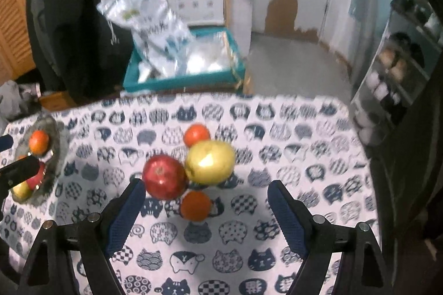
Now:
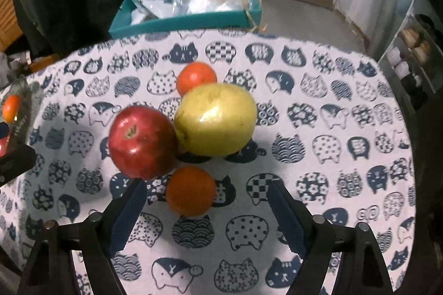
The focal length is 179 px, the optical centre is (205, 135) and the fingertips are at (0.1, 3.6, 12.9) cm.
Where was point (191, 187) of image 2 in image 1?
[196, 204]
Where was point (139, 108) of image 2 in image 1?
[163, 156]
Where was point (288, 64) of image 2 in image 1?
[260, 118]
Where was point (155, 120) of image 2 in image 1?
[173, 163]
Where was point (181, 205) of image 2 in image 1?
[189, 216]
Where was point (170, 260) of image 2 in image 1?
[183, 252]
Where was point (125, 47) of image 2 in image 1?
[142, 106]
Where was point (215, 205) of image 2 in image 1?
[211, 216]
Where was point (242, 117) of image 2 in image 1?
[225, 161]
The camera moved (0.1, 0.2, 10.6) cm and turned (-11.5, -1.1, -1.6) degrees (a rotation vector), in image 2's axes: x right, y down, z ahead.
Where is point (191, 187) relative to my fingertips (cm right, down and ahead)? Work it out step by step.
Match in image 1: (196, 204)
Lens distortion: too large to triangulate
Depth ≈ 13.7 cm
Right of the camera ≈ -1.2 cm
Down from the camera ≈ 4.1 cm
Offset = (right, down, depth) − fingertips = (-1.2, 4.1, 13.7) − (0.1, 3.6, 12.9) = (-1.3, 0.5, 0.8) cm
Would closing now pinch that exact spot? maybe
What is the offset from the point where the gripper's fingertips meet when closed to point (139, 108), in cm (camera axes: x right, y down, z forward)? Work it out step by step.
Match in image 1: (163, 156)
Lens distortion: small
Without the rotation = (163, 156) rotated by (11.5, 1.1, 1.6) degrees = (167, 119)
Parallax in x = 167 − 139 = 28 px
Pixels from centre = 167 − 205 = -38 px
Depth = (focal length × move right − pixels from centre × move ahead) / parallax = (179 × 0.1 − (-38) × 10.6) / 28 = (17.9 − (-402.8)) / 28 = 420.7 / 28 = 15.0 cm
Right of the camera ≈ -5.9 cm
Down from the camera ≈ -2.3 cm
Offset = (right, down, depth) − fingertips = (-5.9, -2.3, 15.0) − (0.1, 3.6, 12.9) = (-6.0, -5.9, 2.1) cm
Would closing now pinch that exact spot? no
